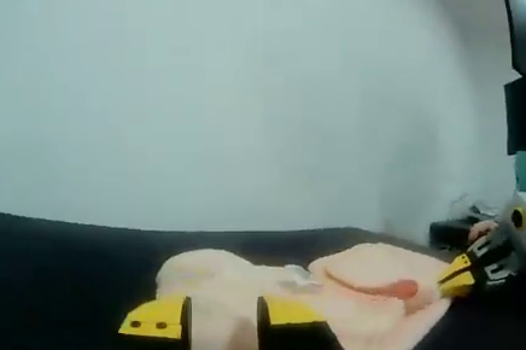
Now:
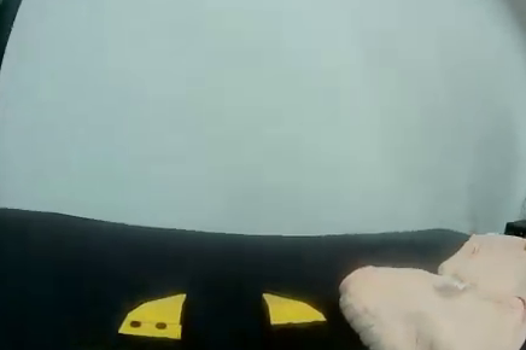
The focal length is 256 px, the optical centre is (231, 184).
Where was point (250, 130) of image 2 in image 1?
[121, 128]
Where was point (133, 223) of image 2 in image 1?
[22, 215]
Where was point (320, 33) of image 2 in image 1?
[205, 33]
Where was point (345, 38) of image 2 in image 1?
[233, 37]
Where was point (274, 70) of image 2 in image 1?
[150, 70]
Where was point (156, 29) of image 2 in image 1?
[52, 34]
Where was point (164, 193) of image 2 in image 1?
[46, 187]
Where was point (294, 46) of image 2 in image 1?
[175, 46]
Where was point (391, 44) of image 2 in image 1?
[287, 42]
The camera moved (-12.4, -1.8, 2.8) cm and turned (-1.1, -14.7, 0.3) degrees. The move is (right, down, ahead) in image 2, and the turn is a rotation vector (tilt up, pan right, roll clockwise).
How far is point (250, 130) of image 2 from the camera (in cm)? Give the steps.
Same point in image 1: (121, 128)
Lens distortion: too large to triangulate
Depth ≈ 46.2 cm
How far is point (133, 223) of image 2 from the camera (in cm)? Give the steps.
Same point in image 1: (22, 215)
Lens distortion: too large to triangulate
Depth ≈ 45.1 cm
